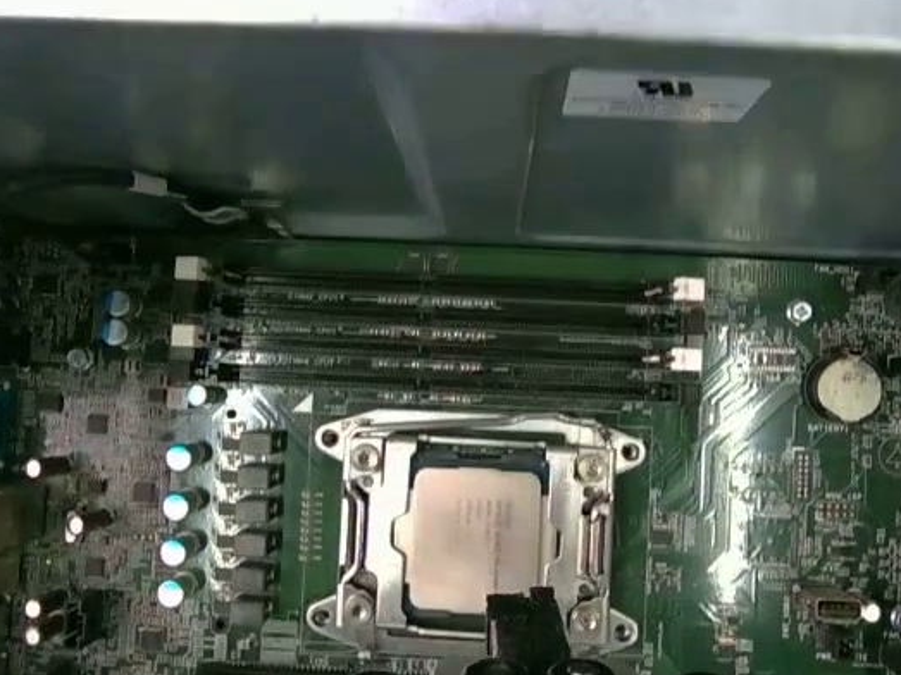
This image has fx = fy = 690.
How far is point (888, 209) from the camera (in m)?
0.162
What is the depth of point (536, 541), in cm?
20.6
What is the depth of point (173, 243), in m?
0.219
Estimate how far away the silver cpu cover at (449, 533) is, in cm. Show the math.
Actual size ≈ 8.2 cm
Opposite edges: (341, 529), (610, 540)
Size in pixels = √((610 − 341)² + (540 − 529)²) = 269 px
Distance from the camera = focal length × actual size ÷ size in pixels = 690 × 8.2 ÷ 269 = 21.0 cm
